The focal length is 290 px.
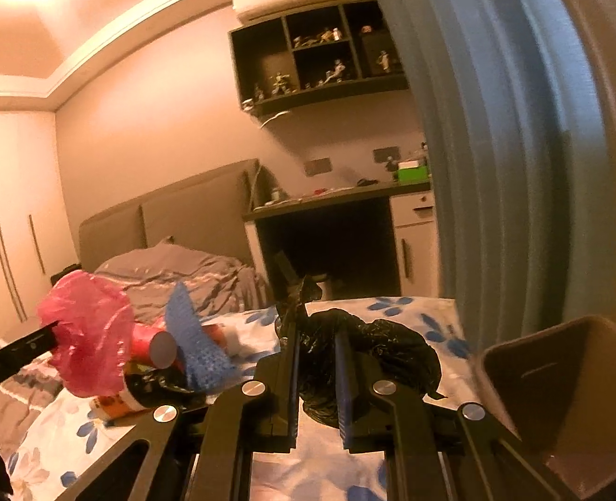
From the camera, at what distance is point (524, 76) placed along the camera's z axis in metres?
0.390

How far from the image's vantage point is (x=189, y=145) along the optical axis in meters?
1.913

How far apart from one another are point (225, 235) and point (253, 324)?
1322mm

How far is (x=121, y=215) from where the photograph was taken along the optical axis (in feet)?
6.429

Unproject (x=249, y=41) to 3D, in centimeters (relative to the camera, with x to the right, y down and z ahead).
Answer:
(-39.5, -139.1, 153.6)

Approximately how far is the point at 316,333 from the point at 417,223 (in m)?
1.297

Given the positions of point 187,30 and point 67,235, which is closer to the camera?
point 187,30

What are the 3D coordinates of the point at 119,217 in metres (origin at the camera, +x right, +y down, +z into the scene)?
(-1.511, -0.281, 1.961)

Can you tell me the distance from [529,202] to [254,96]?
164.1 centimetres

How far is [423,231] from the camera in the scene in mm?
1301

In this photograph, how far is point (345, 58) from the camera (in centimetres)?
148.9

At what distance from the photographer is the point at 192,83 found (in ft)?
5.869

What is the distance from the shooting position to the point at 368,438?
0.058 meters

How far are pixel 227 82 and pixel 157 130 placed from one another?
0.665m

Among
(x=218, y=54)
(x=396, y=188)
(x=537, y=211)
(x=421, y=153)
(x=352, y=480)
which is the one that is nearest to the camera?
(x=352, y=480)

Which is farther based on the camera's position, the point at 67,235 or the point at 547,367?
the point at 67,235

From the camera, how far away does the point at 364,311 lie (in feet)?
1.579
